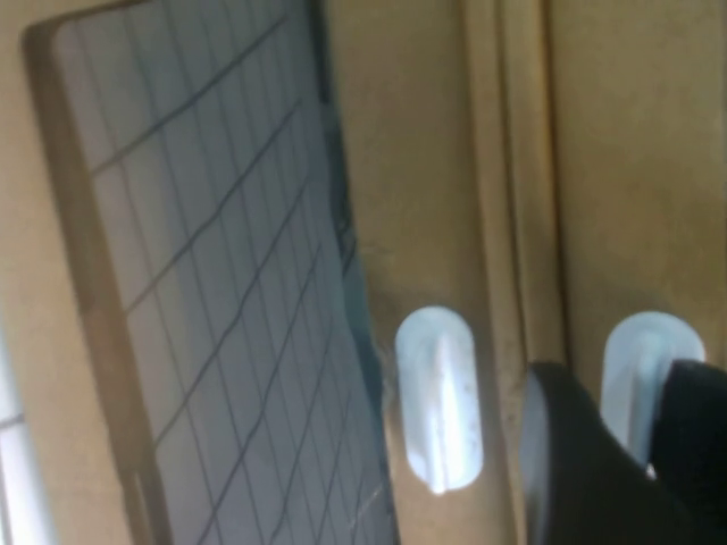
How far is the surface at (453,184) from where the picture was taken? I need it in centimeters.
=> 13.4 centimeters
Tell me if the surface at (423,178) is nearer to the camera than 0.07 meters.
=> no
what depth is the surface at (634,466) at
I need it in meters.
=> 0.082 meters
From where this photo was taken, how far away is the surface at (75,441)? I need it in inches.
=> 7.2 inches
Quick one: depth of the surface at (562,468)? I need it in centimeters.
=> 8.3 centimeters
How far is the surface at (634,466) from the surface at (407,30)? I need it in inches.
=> 3.5 inches
